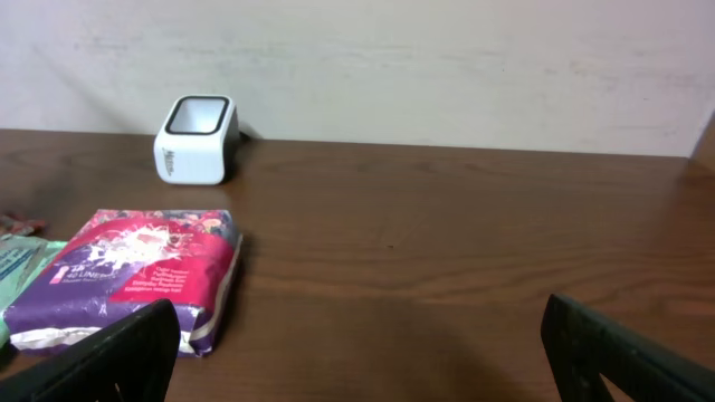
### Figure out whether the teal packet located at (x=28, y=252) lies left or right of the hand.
left

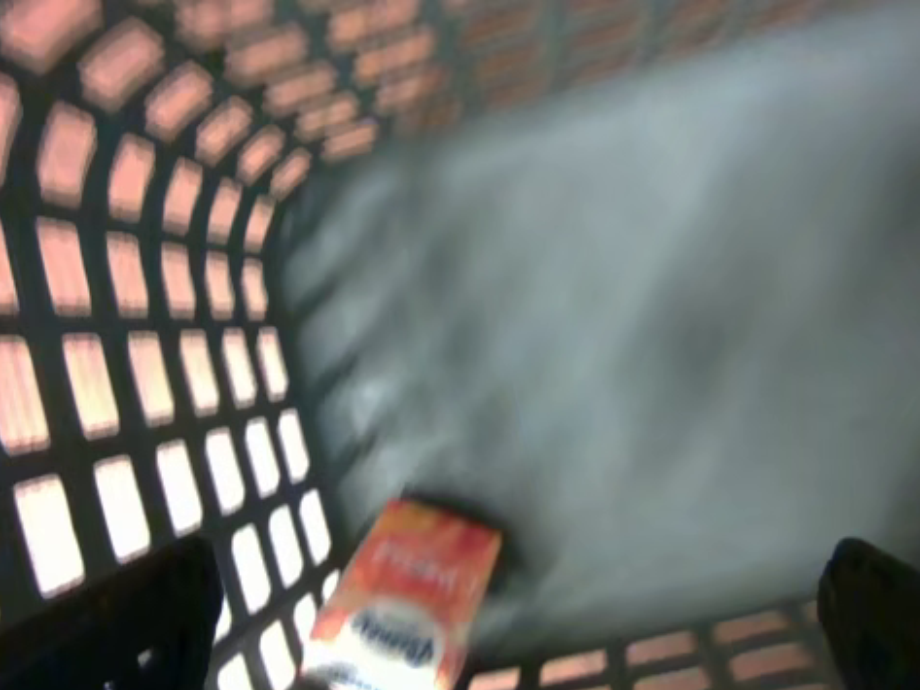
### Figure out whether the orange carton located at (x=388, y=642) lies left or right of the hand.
left

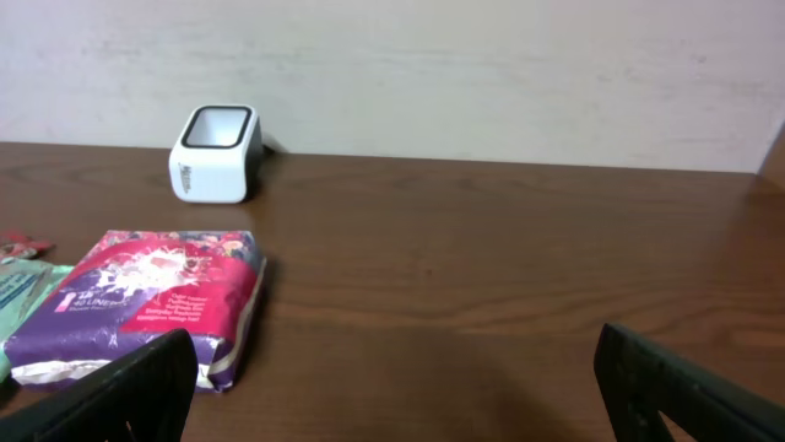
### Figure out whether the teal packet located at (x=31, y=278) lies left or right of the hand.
left

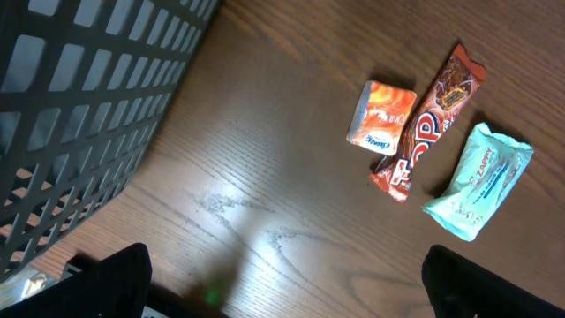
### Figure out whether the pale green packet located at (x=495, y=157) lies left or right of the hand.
right

